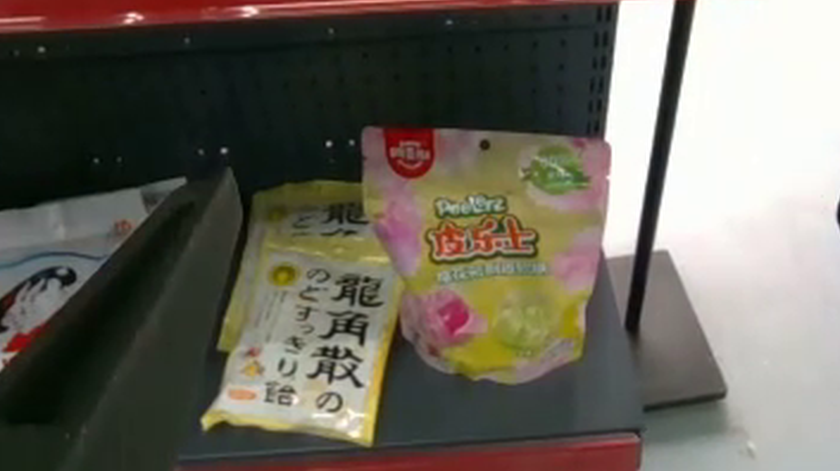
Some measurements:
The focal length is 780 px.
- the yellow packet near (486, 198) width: 152mm
